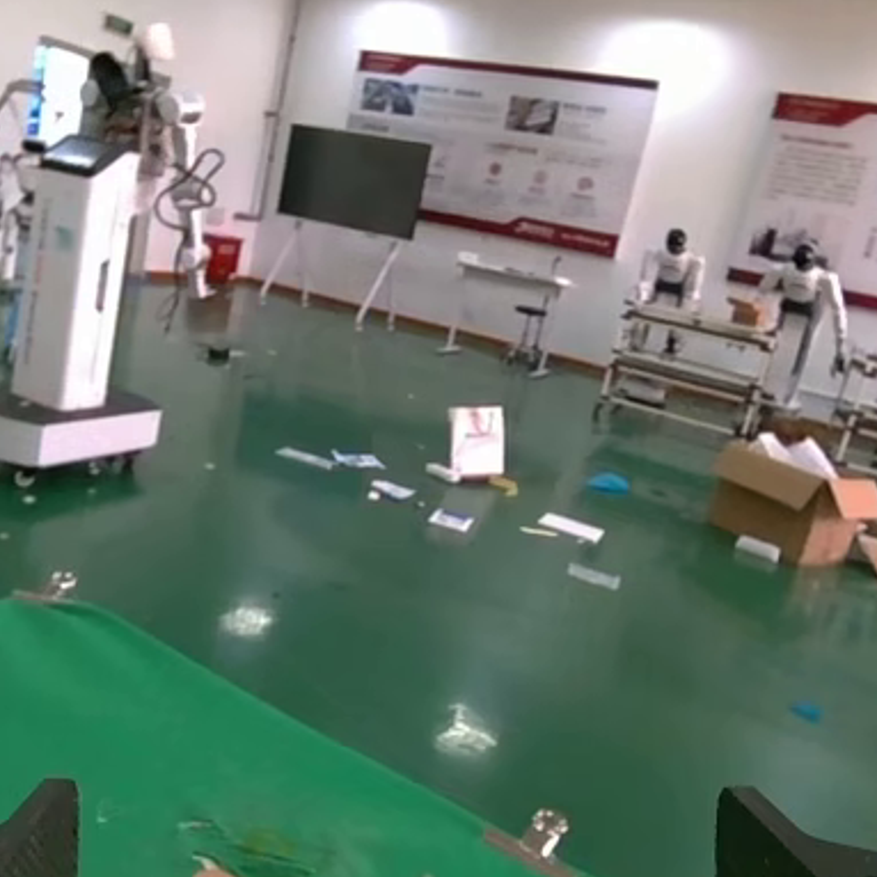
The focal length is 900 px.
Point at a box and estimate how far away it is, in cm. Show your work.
Position in the image: (779, 502)
Edge pixels: (782, 552), (807, 471)
Apparent size = sqrt((807 - 782)**2 + (552 - 471)**2) = 85 px
Actual size ~ 37.6 cm
Distance from the camera = focal length * actual size / apparent size = 900 * 37.6 / 85 = 398.1 cm
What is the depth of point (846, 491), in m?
3.715
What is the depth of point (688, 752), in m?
2.310
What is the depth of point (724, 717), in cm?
252.5
